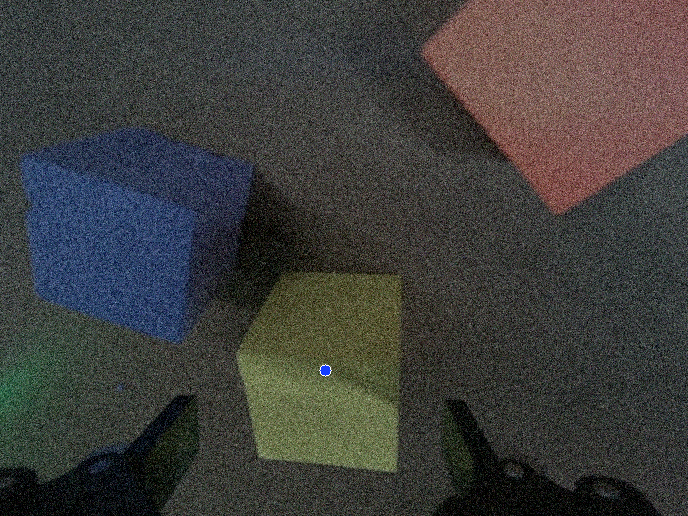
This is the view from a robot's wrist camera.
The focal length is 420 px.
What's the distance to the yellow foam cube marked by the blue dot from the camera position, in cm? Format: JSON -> {"estimate_cm": 15}
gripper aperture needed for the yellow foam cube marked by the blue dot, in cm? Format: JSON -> {"estimate_cm": 6}
